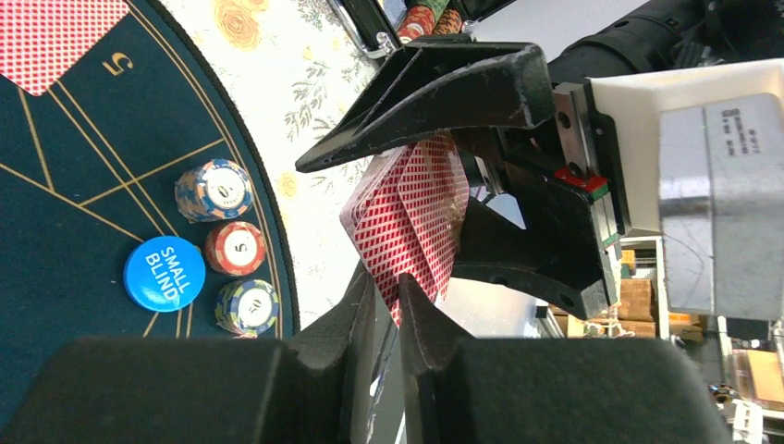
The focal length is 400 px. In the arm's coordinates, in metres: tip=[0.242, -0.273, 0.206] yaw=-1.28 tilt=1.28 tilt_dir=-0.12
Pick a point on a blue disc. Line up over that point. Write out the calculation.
Blue disc: at (165, 270)
Going straight down, the gripper lands at: (166, 288)
Offset right in the image ≈ -0.002 m
Offset up in the image ≈ 0.011 m
Image right, in the arm's axes = (cos(yaw), sin(yaw)) = (cos(-1.28), sin(-1.28)) = (0.287, -0.958)
Image up, in the arm's axes = (-sin(yaw), cos(yaw)) = (0.958, 0.287)
Move = offset right × image right + offset up × image up = -0.002 × (0.287, -0.958) + 0.011 × (0.958, 0.287) = (0.010, 0.005) m
Target = tip + move = (0.242, -0.273) + (0.010, 0.005) = (0.252, -0.268) m
Length of the move = √(0.010² + 0.005²) = 0.011 m
Lined up to begin with (within 0.02 m)? 0.011 < 0.02, so yes
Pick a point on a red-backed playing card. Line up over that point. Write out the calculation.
Red-backed playing card: at (50, 28)
Going straight down, the gripper lands at: (166, 288)
Offset right in the image ≈ -0.079 m
Offset up in the image ≈ 0.145 m
Image right, in the arm's axes = (cos(yaw), sin(yaw)) = (cos(-1.28), sin(-1.28)) = (0.287, -0.958)
Image up, in the arm's axes = (-sin(yaw), cos(yaw)) = (0.958, 0.287)
Move = offset right × image right + offset up × image up = -0.079 × (0.287, -0.958) + 0.145 × (0.958, 0.287) = (0.116, 0.117) m
Target = tip + move = (0.242, -0.273) + (0.116, 0.117) = (0.358, -0.156) m
Length of the move = √(0.116² + 0.117²) = 0.165 m
Lined up to begin with (within 0.02 m)? 0.165 ≥ 0.02, so no
